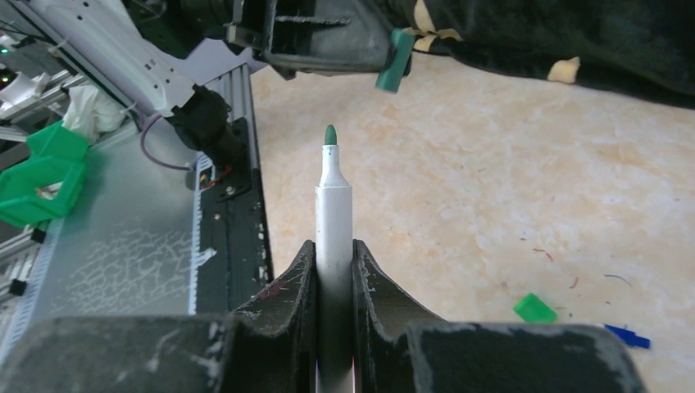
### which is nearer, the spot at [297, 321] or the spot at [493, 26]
the spot at [297, 321]

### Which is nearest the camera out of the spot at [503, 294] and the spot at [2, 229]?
the spot at [503, 294]

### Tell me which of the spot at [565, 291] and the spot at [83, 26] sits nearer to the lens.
the spot at [565, 291]

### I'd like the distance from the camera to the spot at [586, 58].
44.9 cm

